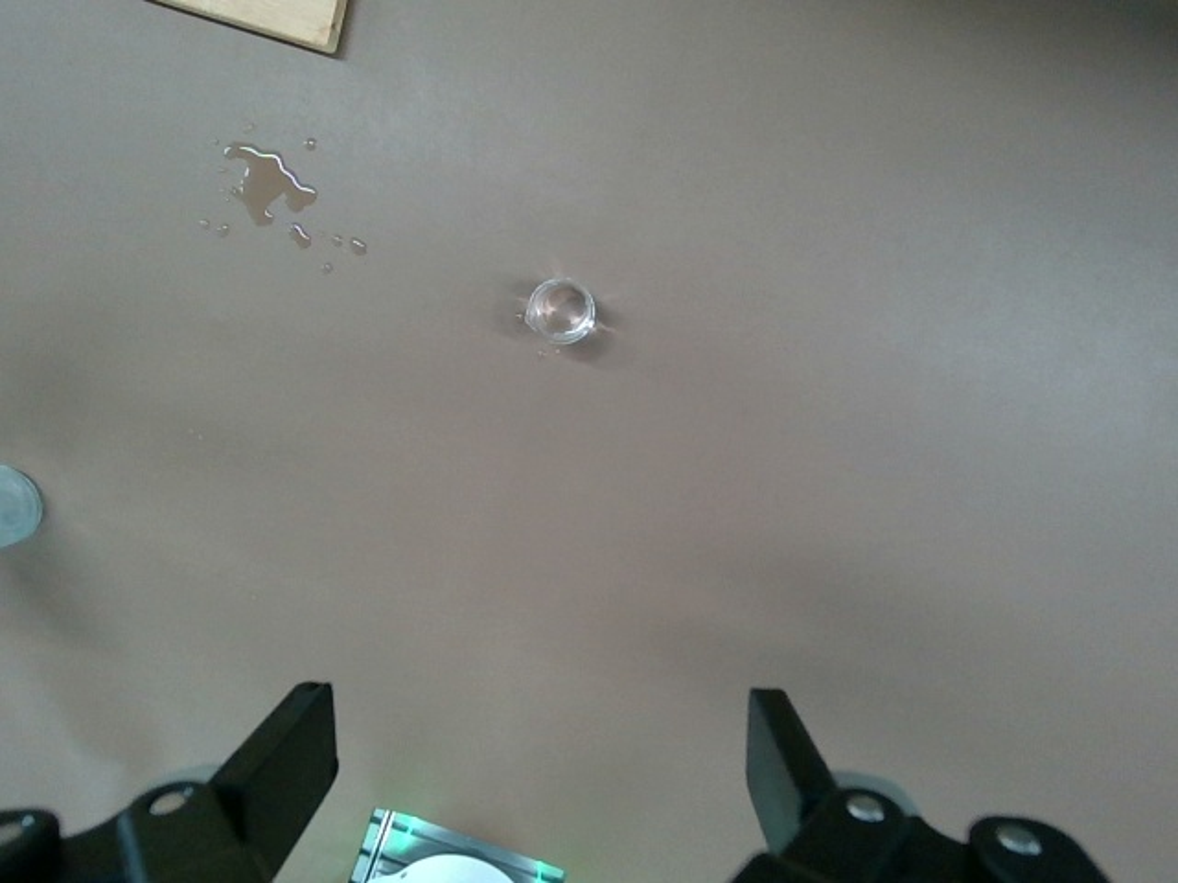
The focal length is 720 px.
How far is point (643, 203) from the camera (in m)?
0.565
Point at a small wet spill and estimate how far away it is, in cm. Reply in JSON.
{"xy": [267, 179], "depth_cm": 57.4}
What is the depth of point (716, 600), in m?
0.628
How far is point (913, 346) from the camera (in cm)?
57.7
